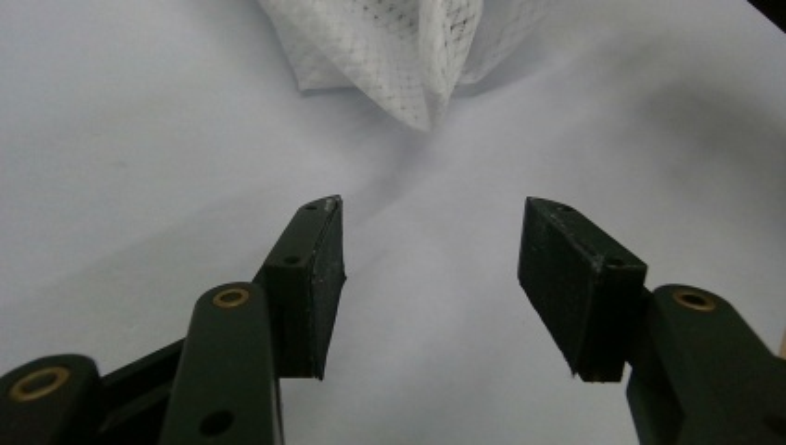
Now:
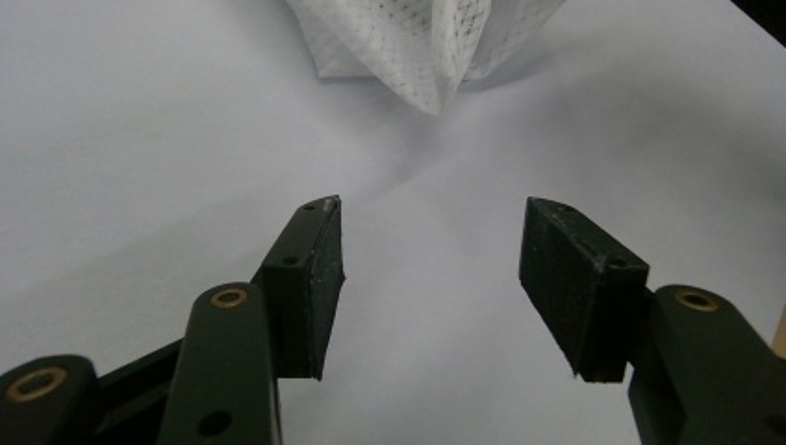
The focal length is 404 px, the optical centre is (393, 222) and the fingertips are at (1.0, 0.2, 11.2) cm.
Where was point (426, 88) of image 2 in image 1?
[415, 100]
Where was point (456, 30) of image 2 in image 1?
[446, 39]
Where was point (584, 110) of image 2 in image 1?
[583, 110]
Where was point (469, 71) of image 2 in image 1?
[462, 76]
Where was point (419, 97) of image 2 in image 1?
[408, 110]
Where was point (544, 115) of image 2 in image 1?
[541, 118]
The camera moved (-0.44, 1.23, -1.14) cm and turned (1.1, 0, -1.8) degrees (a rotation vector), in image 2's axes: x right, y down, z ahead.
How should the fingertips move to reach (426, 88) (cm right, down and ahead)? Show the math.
Match in image 1: (415, 100)
Lens distortion: small
Without the rotation = (415, 100) rotated by (-1.1, 0, 1.8) degrees = (419, 109)
Disparity in y = 109 - 88 = 21 px
Pixels from centre = 109 - 222 = -113 px
Depth = (focal length · move down - pixels from centre · move ahead) / disparity = (404 · 1.23 - (-113) · (-1.14)) / 21 = (496.92 - 128.82) / 21 = 368.1 / 21 = 17.5 cm
Right of the camera = (x - centre x) · depth / focal length = (426 - 393) · 17.5 / 404 = 1.4 cm
Down from the camera = (y - centre y) · depth / focal length = (88 - 222) · 17.5 / 404 = -5.8 cm
From the fingertips = (right, down, depth) - fingertips = (1.4, -5.8, 17.5) - (1.0, 0.2, 11.2) = (0.4, -6.0, 6.3) cm
Would closing now pinch that exact spot? no
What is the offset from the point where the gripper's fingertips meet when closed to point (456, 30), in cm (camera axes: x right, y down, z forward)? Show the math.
Match in image 1: (446, 39)
Lens distortion: small
Without the rotation = (446, 39) rotated by (-1.1, 0, 1.8) degrees = (451, 50)
Disparity in y = 50 - 30 = 20 px
Pixels from centre = 50 - 222 = -172 px
Depth = (focal length · move down - pixels from centre · move ahead) / disparity = (404 · 1.23 - (-172) · (-1.14)) / 20 = (496.92 - 196.08) / 20 = 300.84 / 20 = 15.0 cm
Right of the camera = (x - centre x) · depth / focal length = (456 - 393) · 15.0 / 404 = 2.3 cm
Down from the camera = (y - centre y) · depth / focal length = (30 - 222) · 15.0 / 404 = -7.1 cm
From the fingertips = (right, down, depth) - fingertips = (2.3, -7.1, 15.0) - (1.0, 0.2, 11.2) = (1.3, -7.3, 3.8) cm
Would closing now pinch that exact spot? no
